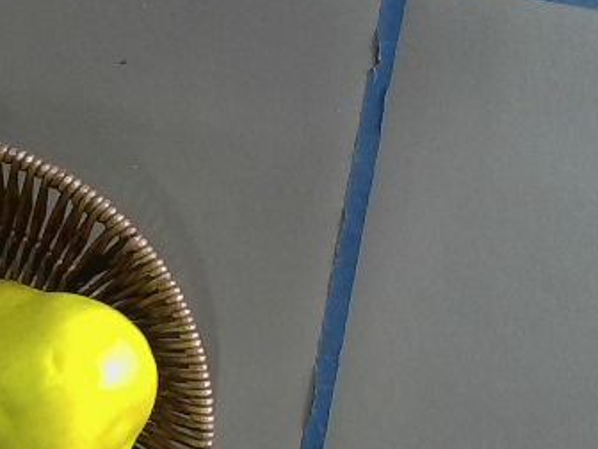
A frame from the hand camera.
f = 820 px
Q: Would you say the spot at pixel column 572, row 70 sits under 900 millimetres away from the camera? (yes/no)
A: yes
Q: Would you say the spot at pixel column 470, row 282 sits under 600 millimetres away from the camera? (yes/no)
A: yes
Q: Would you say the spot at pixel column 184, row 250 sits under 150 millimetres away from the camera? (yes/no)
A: no
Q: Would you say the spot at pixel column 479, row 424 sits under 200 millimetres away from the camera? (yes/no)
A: no
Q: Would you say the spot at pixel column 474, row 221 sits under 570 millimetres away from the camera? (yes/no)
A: yes
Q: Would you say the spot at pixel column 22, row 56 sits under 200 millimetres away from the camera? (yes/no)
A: no
